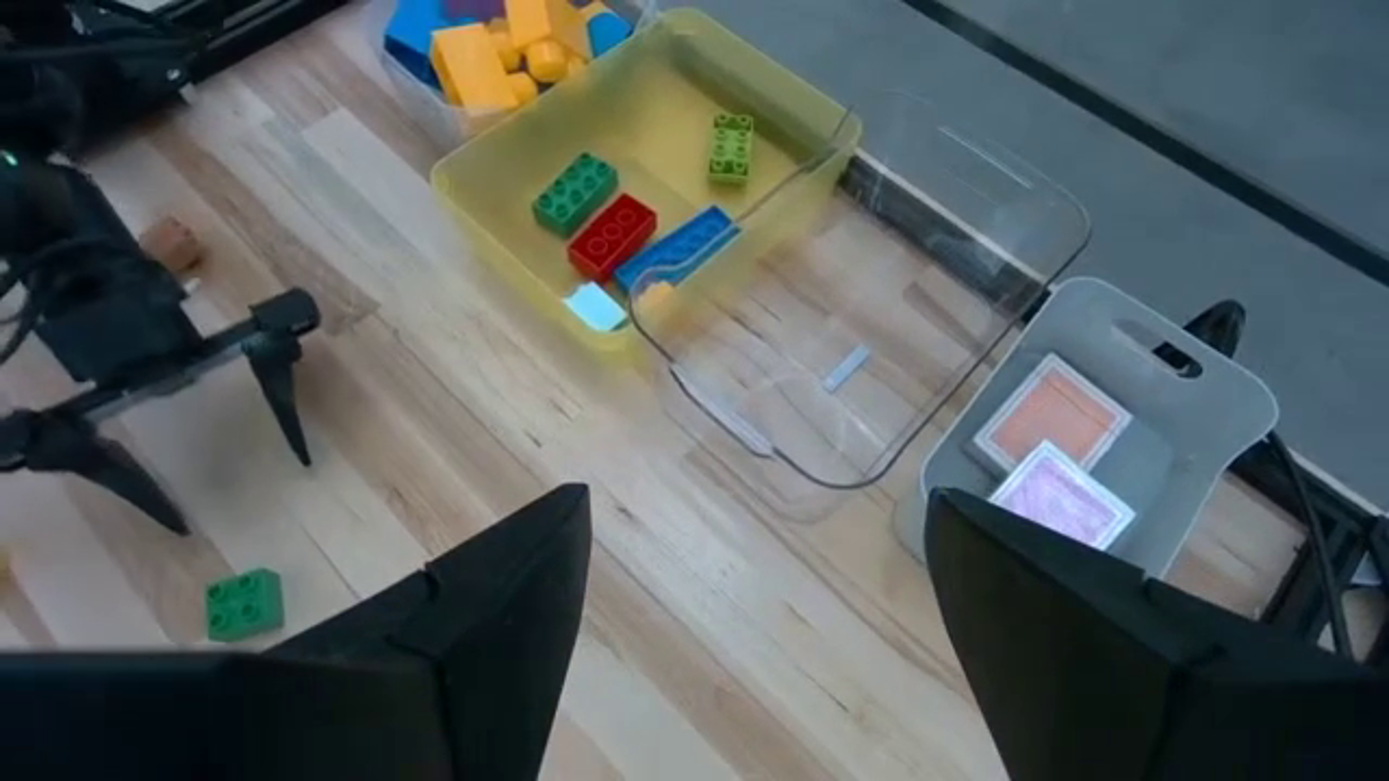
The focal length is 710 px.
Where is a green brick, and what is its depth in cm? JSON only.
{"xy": [576, 194], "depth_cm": 52.2}
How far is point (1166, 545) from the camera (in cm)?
39.0
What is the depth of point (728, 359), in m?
0.491
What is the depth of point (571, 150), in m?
0.549
